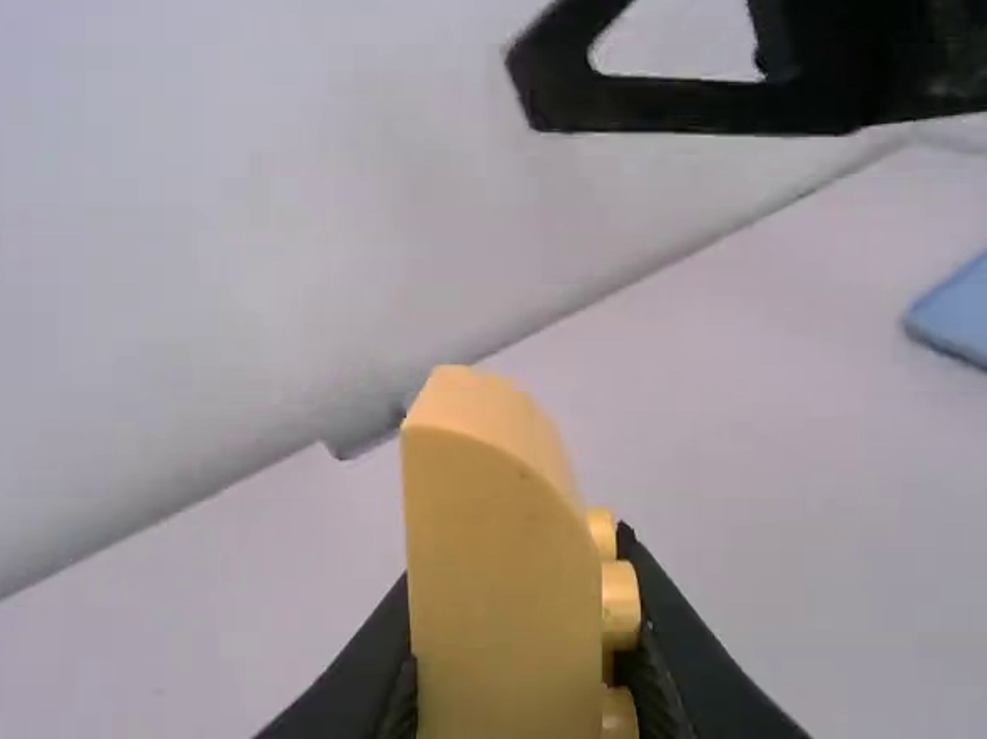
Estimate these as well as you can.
<question>Robot, is the small yellow block located at (489, 557) under 0.9 inches from your finger tips?</question>
<answer>No.</answer>
